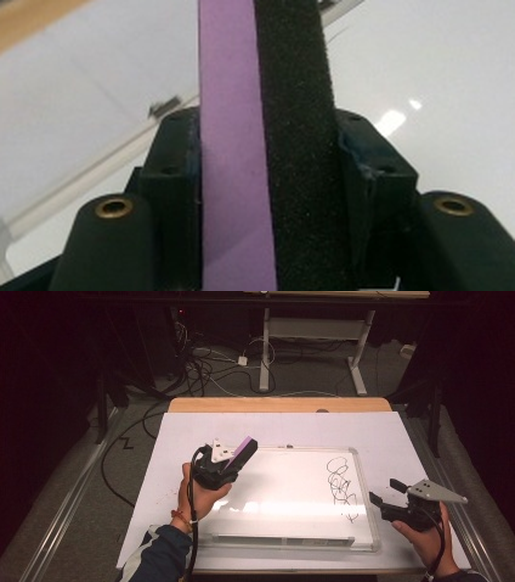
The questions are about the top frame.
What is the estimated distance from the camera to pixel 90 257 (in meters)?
0.063

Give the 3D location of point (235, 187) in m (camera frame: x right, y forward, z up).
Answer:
(-0.005, 0.092, -0.009)

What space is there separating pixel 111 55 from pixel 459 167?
228mm

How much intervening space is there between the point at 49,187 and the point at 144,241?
0.175 metres

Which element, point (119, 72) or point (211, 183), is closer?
point (211, 183)

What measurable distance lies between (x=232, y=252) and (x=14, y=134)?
0.225m

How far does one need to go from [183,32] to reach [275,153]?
0.228m

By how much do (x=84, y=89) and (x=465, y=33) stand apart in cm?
24.2

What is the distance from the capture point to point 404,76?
248 mm

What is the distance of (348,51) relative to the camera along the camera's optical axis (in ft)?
0.866

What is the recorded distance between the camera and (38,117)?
26.3 centimetres

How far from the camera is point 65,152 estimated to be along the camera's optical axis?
9.60 inches

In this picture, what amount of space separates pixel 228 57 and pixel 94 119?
0.589 feet

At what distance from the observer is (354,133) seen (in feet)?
0.319

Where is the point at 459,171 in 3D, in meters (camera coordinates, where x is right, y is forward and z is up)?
(0.097, 0.207, -0.013)

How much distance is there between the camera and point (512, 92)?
0.771 ft

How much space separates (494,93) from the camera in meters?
0.235

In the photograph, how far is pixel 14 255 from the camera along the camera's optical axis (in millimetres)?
197

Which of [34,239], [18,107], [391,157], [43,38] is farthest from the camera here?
[43,38]

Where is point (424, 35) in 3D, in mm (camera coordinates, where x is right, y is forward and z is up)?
(102, 267, 67)

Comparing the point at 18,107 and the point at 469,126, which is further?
the point at 18,107

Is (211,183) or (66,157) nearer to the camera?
(211,183)

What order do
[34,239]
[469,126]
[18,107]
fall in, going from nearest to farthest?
[34,239] < [469,126] < [18,107]
